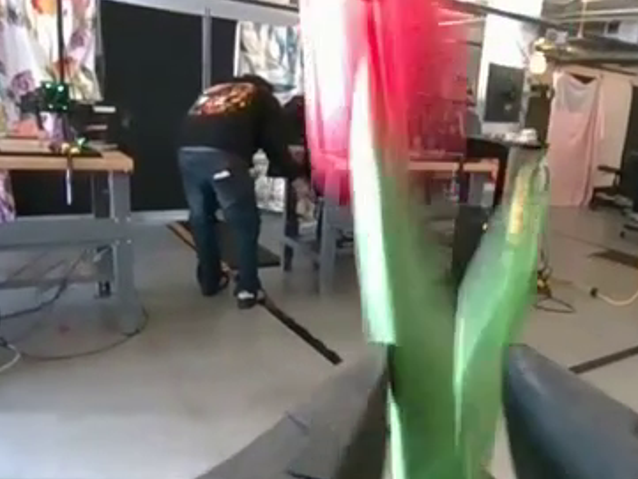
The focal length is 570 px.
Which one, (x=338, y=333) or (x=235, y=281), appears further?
(x=235, y=281)

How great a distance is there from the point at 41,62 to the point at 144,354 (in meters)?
2.569

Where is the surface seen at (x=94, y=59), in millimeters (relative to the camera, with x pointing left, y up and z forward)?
(1639, 1332, 4599)

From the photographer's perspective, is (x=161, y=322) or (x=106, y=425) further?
(x=161, y=322)

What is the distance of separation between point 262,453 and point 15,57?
15.733 feet

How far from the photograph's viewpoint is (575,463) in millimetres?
67

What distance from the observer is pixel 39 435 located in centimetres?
213.2

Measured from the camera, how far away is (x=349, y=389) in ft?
0.265

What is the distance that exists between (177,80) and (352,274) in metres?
2.235

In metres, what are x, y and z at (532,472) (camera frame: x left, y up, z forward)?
(-0.033, -0.036, 0.082)

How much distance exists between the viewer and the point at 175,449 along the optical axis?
2.066 m

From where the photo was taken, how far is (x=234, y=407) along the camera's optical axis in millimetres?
2351

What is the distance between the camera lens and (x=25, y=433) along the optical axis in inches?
84.41

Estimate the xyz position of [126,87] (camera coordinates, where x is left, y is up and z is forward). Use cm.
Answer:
(146.8, 117.3, 476.8)

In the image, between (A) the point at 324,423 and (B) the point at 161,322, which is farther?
(B) the point at 161,322

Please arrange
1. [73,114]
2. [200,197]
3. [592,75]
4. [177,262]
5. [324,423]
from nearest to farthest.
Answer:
[324,423] → [73,114] → [200,197] → [177,262] → [592,75]

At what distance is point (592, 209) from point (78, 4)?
16.109 feet

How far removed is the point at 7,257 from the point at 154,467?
1.510 metres

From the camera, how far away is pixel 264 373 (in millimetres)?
2662

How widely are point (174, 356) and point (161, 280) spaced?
1139 millimetres

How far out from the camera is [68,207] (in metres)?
3.400

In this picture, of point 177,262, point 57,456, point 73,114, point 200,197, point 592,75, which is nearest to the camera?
point 57,456

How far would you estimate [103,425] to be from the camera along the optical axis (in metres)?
2.200
